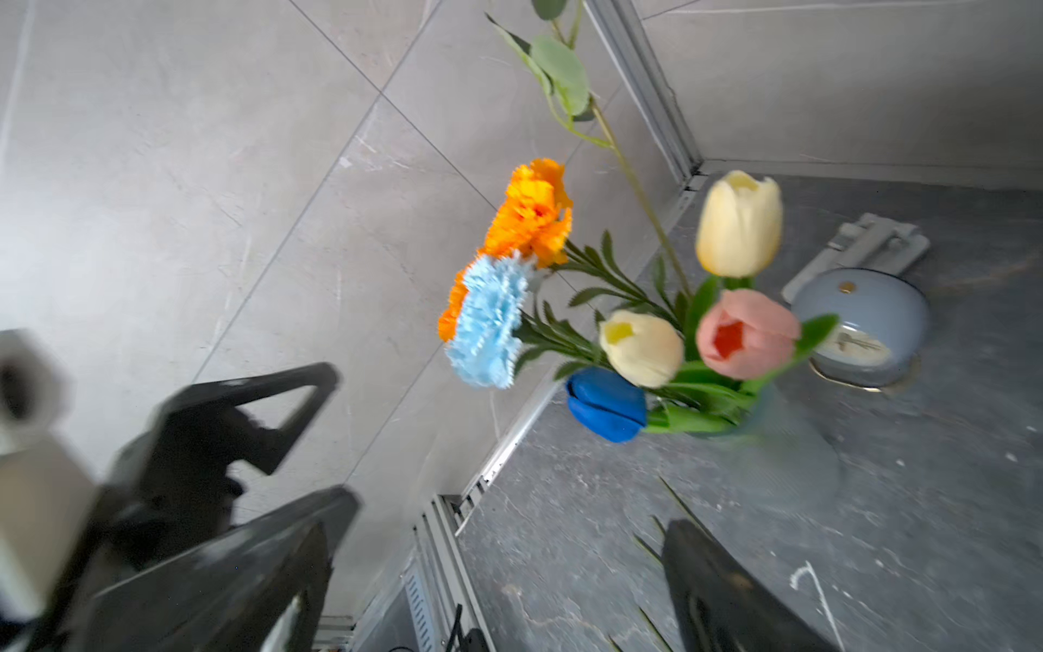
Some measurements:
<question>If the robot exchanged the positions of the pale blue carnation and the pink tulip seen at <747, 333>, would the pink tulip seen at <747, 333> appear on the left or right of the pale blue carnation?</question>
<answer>Left</answer>
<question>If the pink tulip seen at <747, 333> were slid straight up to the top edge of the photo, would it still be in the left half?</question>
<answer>No</answer>
